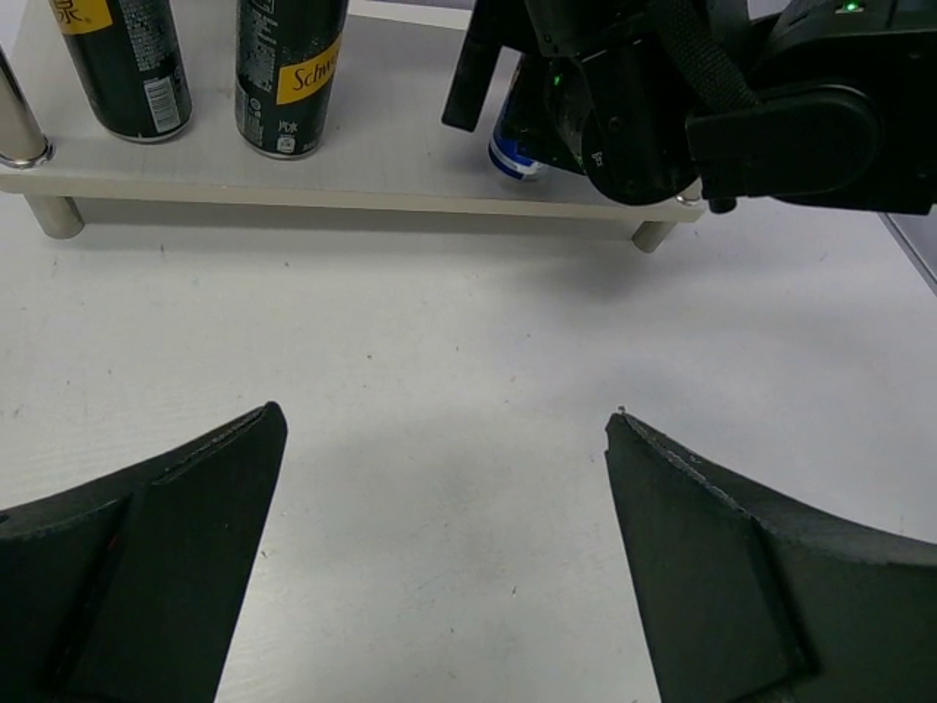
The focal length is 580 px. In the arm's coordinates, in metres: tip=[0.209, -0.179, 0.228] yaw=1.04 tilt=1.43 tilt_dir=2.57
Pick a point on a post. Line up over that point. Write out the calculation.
Post: pixel (24, 145)
Going straight down, the gripper lands at: (351, 571)
Gap right in the image ~ -0.216 m
Gap up in the image ~ 0.200 m
Image right, in the arm's axes = (cos(yaw), sin(yaw)) = (cos(1.04), sin(1.04)) = (0.506, 0.862)
Image up, in the arm's axes = (-sin(yaw), cos(yaw)) = (-0.862, 0.506)
Move = gap right * image right + gap up * image up = -0.216 * (0.506, 0.862) + 0.200 * (-0.862, 0.506) = (-0.282, -0.085) m
Target = tip + move = (0.209, -0.179) + (-0.282, -0.085) = (-0.073, -0.264) m
Length of the move = sqrt((-0.282)**2 + (-0.085)**2) = 0.295 m
Already lined up (within 0.02 m)? 0.295 >= 0.02, so no
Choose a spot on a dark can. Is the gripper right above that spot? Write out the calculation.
Dark can: pixel (287, 37)
Going straight down, the gripper lands at: (351, 571)
Gap right in the image ~ -0.080 m
Gap up in the image ~ 0.239 m
Image right, in the arm's axes = (cos(yaw), sin(yaw)) = (cos(1.04), sin(1.04)) = (0.506, 0.862)
Image up, in the arm's axes = (-sin(yaw), cos(yaw)) = (-0.862, 0.506)
Move = gap right * image right + gap up * image up = -0.080 * (0.506, 0.862) + 0.239 * (-0.862, 0.506) = (-0.246, 0.052) m
Target = tip + move = (0.209, -0.179) + (-0.246, 0.052) = (-0.037, -0.127) m
Length of the move = sqrt((-0.246)**2 + 0.052**2) = 0.251 m
Lined up (within 0.02 m)? 0.251 >= 0.02, so no
